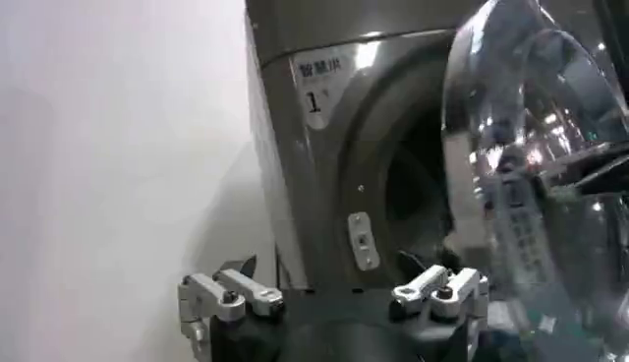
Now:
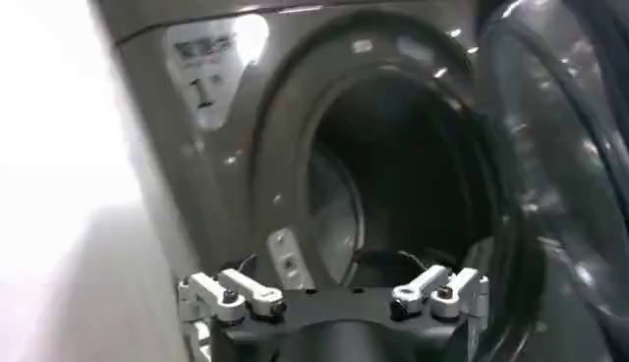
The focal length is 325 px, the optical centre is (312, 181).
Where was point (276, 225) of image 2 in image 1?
[356, 209]
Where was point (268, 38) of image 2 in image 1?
[373, 60]
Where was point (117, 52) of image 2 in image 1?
[260, 73]
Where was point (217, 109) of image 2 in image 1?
[323, 114]
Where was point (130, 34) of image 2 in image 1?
[271, 59]
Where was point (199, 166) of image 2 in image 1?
[305, 156]
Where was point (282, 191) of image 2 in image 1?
[365, 181]
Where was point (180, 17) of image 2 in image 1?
[305, 46]
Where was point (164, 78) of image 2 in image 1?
[289, 90]
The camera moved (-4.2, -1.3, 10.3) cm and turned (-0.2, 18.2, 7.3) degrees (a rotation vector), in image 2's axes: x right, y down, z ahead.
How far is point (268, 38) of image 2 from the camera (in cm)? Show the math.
In image 1: (373, 60)
Lens distortion: small
Corrected for the turn = (373, 60) rotated by (0.2, -18.2, -7.3) degrees = (253, 59)
Parallax in y = 59 - 38 = 21 px
Pixels from centre = 59 - 181 = -122 px
Depth = (focal length * move down - pixels from centre * move ahead) / parallax = (325 * (-1.3) - (-122) * 10.3) / 21 = (-422.5 - (-1256.6)) / 21 = 834.1 / 21 = 39.7 cm
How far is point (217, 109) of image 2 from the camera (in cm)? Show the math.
In image 1: (323, 114)
Lens distortion: small
Corrected for the turn = (323, 114) rotated by (0.2, -18.2, -7.3) degrees = (208, 116)
Parallax in x = 208 - 217 = -9 px, too small to triangulate
Depth by eye: about 37.0 cm
